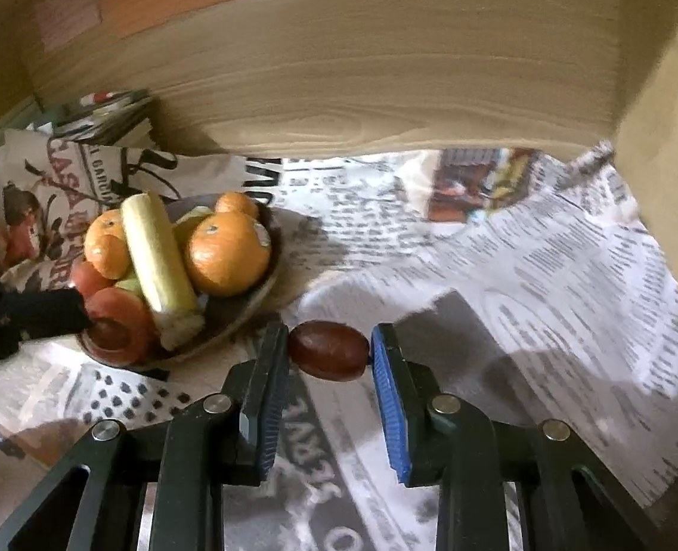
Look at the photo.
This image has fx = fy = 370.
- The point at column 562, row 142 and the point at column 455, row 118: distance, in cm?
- Around 10.9 cm.
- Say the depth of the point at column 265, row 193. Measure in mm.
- It's roughly 386 mm from the lens.
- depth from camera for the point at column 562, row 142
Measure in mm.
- Roughly 285 mm from the viewpoint.
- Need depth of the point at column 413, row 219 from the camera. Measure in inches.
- Roughly 12.2 in from the viewpoint.
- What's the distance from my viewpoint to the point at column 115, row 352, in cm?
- 19.0 cm or so.
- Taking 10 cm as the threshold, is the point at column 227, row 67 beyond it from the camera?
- Yep
